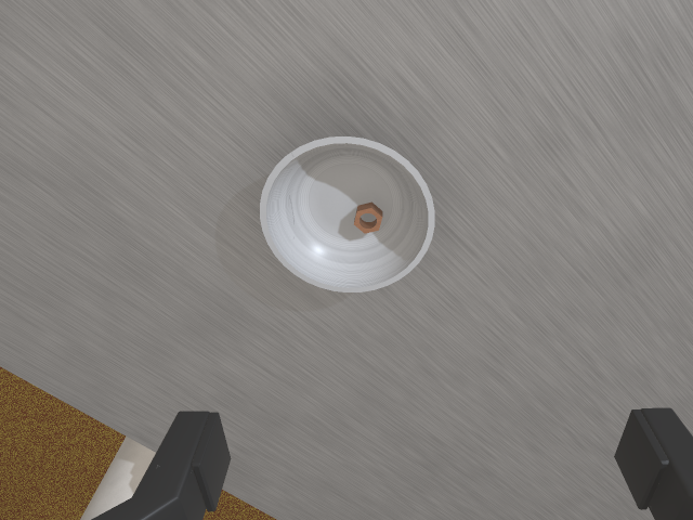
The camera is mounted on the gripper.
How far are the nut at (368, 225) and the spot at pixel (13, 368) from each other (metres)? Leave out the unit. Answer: 0.26
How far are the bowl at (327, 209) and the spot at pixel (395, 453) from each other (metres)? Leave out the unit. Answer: 0.20
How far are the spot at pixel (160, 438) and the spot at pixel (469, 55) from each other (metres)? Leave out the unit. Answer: 0.32
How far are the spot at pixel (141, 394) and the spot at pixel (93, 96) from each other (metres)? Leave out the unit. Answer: 0.20
